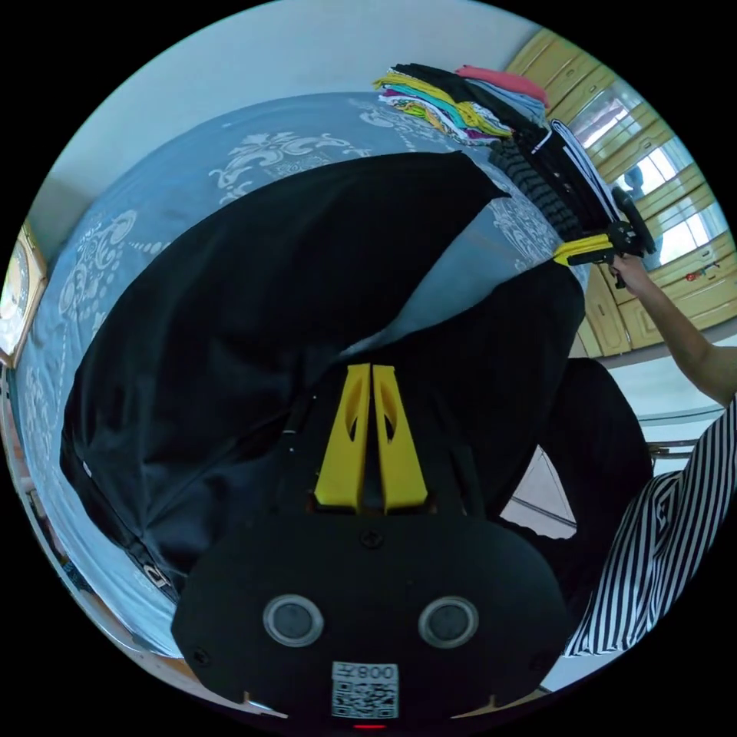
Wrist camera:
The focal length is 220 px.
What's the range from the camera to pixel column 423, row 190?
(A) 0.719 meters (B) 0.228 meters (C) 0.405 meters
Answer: (B) 0.228 meters
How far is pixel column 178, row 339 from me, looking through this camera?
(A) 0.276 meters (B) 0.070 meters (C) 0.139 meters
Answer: (C) 0.139 meters
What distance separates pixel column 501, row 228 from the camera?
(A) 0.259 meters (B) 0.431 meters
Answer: (A) 0.259 meters
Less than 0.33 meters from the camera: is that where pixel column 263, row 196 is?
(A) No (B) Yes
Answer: (B) Yes
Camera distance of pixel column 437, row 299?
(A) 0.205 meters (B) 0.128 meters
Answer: (A) 0.205 meters
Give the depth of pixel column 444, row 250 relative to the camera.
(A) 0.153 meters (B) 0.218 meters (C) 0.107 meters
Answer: (B) 0.218 meters
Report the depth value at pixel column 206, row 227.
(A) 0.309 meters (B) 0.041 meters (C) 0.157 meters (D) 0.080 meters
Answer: (C) 0.157 meters
